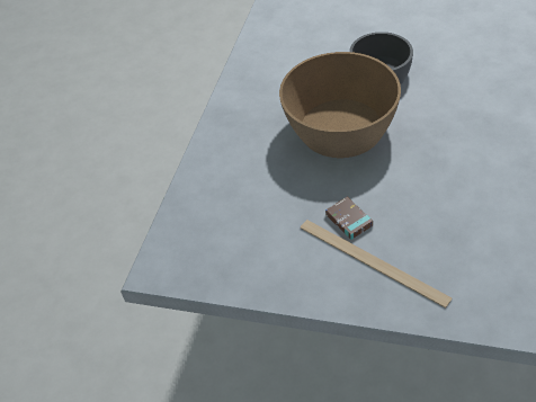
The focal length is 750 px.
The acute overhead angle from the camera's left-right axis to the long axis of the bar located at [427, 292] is 39 deg.
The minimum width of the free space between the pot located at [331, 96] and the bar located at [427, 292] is 12 cm.
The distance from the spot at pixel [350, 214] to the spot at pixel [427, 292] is 17 cm.
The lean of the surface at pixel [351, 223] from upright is 90 deg.
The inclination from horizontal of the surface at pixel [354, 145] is 70 deg.
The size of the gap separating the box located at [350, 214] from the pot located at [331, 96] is 8 cm.
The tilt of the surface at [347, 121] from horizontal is 0 deg.
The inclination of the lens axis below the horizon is 48 deg.
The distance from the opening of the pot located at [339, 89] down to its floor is 8 cm.
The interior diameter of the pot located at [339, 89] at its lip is 18 cm.
